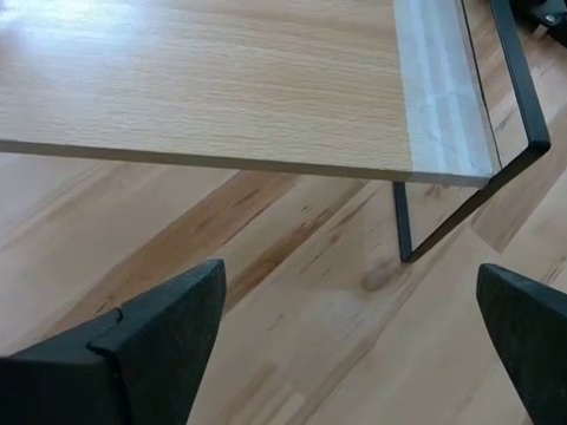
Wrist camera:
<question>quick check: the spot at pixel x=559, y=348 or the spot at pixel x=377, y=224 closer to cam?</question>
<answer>That's the spot at pixel x=559, y=348.</answer>
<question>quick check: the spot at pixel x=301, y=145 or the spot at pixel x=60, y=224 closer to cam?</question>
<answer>That's the spot at pixel x=301, y=145.</answer>
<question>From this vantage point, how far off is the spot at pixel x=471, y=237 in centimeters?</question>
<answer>The depth is 34 centimeters.</answer>
